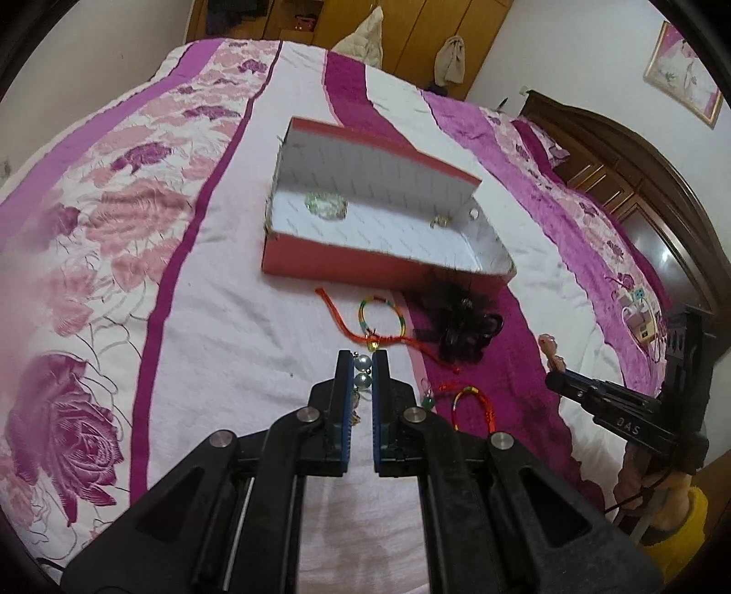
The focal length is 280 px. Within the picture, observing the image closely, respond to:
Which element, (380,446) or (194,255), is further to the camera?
(194,255)

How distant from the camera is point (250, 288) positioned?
21.1 centimetres

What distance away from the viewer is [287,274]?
0.749ft

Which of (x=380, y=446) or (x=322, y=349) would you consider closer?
(x=380, y=446)

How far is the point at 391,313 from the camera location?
0.245 m

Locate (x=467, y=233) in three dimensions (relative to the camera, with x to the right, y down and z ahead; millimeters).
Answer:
(154, -83, 380)

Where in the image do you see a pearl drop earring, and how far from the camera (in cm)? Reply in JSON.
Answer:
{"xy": [363, 371], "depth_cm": 11.7}

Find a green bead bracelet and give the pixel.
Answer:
(325,204)

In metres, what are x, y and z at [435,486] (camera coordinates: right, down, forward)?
(0.017, 0.045, 0.051)

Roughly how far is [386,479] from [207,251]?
230 millimetres

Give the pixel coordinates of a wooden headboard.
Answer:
(640, 192)

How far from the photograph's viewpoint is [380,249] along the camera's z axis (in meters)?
0.296

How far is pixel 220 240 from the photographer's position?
9.14 inches

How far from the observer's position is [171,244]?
8.24 inches

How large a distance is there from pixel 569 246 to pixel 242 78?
3.574 feet

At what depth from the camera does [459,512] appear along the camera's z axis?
4.3 cm

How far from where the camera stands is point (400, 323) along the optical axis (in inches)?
9.51

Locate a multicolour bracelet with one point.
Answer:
(383, 320)

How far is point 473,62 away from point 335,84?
2127mm

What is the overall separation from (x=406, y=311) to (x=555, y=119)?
1965 mm

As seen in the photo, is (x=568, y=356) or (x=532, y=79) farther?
(x=532, y=79)

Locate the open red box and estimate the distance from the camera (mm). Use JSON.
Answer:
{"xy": [361, 266], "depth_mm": 230}
